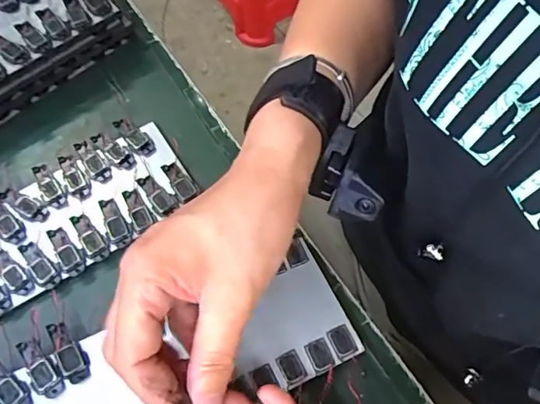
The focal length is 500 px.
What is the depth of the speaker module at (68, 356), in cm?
29.4
